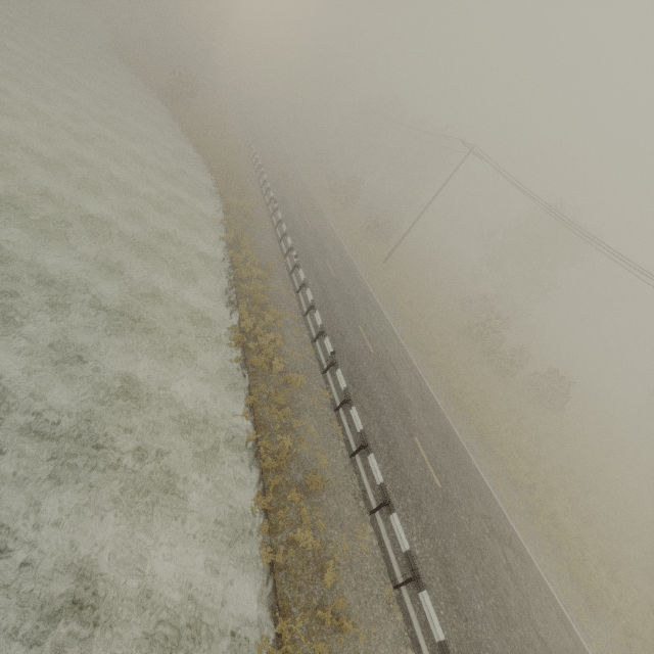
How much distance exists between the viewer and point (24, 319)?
10273 millimetres

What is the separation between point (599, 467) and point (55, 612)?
30058 mm

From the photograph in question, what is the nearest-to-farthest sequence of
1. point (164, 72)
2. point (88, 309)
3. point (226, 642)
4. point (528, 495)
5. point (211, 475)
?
point (226, 642) → point (211, 475) → point (88, 309) → point (528, 495) → point (164, 72)

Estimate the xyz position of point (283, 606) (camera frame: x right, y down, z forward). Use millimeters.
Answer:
(-1057, 6804, 7961)

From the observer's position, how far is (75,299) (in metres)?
11.8

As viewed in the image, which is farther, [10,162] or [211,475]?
[10,162]

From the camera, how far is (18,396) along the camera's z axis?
8680 millimetres

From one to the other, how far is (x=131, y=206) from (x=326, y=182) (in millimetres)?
34479

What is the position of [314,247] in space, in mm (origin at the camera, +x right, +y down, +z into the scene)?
(-990, -6138, 25344)

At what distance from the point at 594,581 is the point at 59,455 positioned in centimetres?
2026

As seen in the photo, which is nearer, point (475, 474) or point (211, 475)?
point (211, 475)

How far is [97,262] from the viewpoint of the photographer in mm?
13672

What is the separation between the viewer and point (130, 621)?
267 inches

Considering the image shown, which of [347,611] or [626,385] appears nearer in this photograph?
[347,611]

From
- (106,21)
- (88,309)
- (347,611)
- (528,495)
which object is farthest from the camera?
(106,21)

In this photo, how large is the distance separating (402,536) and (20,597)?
9.00 metres

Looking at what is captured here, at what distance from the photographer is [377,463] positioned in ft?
40.9

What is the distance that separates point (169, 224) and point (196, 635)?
1816 centimetres

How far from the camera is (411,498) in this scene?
39.4ft
